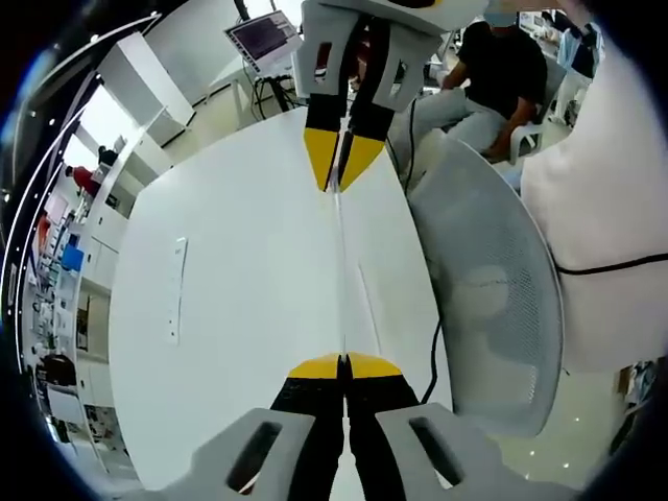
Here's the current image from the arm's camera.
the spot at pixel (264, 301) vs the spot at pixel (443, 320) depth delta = 5.8 cm
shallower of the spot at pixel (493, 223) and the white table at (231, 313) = The spot at pixel (493, 223)
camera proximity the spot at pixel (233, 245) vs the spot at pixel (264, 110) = The spot at pixel (233, 245)
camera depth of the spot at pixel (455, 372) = 29.0 cm
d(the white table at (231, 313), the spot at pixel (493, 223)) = 49.2 cm
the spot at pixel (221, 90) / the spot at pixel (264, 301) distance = 514.1 cm
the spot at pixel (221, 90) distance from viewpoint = 328.9 cm
